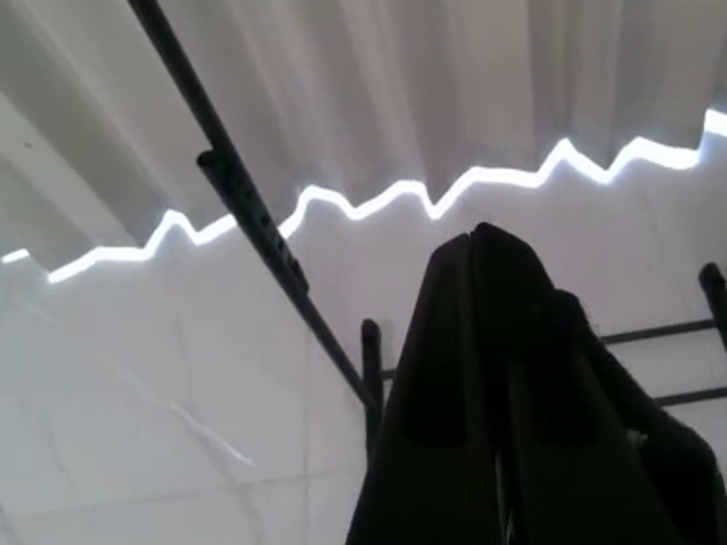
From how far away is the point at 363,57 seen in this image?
1.163 metres

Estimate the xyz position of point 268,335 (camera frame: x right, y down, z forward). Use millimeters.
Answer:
(-198, 136, 1362)

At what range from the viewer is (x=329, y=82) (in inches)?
47.23

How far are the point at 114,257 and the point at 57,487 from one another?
1.720ft

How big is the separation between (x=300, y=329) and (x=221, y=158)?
2.481 ft

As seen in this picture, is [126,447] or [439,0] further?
[126,447]

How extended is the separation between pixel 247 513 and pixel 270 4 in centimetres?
91.6

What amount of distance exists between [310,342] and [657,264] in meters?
0.758

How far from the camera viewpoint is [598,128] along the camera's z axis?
4.275ft

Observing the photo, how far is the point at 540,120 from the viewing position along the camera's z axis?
128.2 cm

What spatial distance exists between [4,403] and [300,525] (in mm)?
733

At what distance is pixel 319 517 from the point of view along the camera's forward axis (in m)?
1.145

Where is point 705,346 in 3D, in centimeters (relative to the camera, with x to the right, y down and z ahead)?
(67.1, 14.6, 114.8)

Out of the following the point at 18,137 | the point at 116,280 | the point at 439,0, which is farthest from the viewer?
the point at 116,280

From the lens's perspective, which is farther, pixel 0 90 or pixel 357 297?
pixel 357 297

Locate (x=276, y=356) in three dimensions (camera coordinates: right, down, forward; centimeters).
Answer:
(-17.9, 17.7, 133.5)

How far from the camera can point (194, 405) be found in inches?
51.85

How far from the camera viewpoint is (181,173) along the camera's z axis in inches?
54.31

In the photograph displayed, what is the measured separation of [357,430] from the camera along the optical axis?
3.986ft

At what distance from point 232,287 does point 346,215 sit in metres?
0.309

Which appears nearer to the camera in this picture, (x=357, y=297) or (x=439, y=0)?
(x=439, y=0)

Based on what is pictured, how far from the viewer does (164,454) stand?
127.9cm

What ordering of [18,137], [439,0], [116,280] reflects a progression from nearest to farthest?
[439,0] → [18,137] → [116,280]
